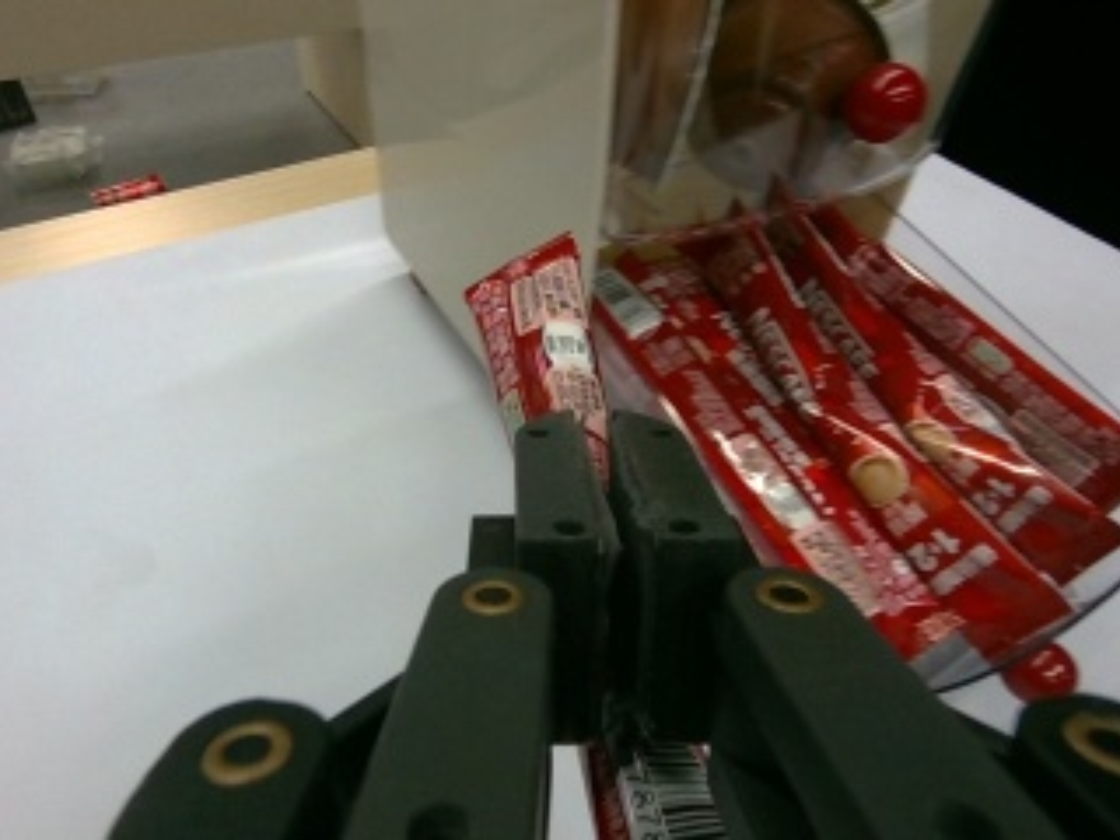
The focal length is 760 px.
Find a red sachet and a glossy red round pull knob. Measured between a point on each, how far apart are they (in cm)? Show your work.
Red sachet: pixel (1079, 442), depth ≈ 21.1 cm
Glossy red round pull knob: pixel (890, 92), depth ≈ 16.8 cm
Offset in the image plane ≈ 10.8 cm
Depth offset = 21.1 - 16.8 = 4.3 cm
Distance = √(offset in the image plane² + depth offset²) = √(10.8² + 4.3²) = 11.6 cm
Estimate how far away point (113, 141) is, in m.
1.83
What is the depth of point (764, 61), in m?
0.17
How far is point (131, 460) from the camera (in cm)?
26.8
